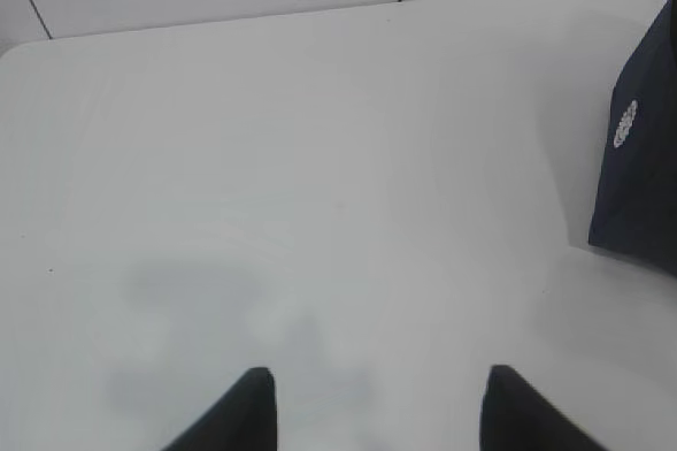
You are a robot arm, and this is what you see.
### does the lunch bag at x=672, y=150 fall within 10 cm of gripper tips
no

